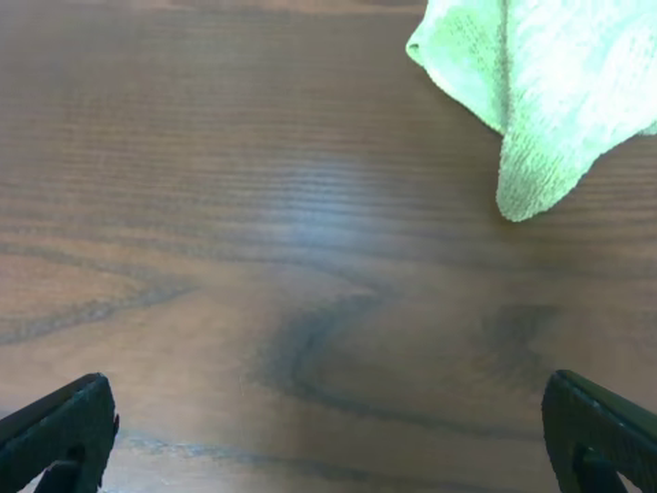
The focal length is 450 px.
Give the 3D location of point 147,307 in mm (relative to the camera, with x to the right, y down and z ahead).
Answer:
(-78, 26, 189)

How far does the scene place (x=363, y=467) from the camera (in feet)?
0.55

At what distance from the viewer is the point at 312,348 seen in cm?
18.5

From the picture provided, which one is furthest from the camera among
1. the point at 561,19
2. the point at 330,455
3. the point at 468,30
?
the point at 468,30

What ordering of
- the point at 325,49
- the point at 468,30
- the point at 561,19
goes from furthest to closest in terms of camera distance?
the point at 325,49
the point at 468,30
the point at 561,19

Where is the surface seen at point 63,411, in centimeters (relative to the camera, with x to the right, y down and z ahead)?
(-4.7, 2.9, 7.7)

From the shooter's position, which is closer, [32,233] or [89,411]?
[89,411]

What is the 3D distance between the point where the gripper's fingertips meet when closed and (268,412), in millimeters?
87

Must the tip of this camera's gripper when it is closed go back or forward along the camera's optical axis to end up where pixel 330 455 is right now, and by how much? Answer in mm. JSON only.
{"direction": "forward", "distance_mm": 73}

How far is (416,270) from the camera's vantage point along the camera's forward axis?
202 millimetres

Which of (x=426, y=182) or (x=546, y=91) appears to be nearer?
(x=546, y=91)

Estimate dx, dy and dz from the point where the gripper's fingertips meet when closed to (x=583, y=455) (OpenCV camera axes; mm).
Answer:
(49, 4, -12)

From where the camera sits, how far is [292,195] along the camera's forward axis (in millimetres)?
217

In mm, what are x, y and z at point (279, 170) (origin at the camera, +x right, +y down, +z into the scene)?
(-24, -38, 222)

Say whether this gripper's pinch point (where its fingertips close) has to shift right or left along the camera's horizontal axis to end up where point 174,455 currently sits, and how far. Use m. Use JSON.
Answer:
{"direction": "left", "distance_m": 0.056}

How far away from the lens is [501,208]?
0.688ft

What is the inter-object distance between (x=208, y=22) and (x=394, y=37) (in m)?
0.11

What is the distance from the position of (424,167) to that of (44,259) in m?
0.18

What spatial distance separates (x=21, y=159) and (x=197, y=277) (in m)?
0.12

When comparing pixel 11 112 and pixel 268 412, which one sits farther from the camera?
pixel 11 112

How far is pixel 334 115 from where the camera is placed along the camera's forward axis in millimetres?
238

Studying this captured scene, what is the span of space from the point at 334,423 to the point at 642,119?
173 mm

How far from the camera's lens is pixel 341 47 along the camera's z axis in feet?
0.85

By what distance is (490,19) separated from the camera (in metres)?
0.22

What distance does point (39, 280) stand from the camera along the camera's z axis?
19.2 centimetres

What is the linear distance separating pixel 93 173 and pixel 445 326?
18.3cm

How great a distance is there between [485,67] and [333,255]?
0.13m
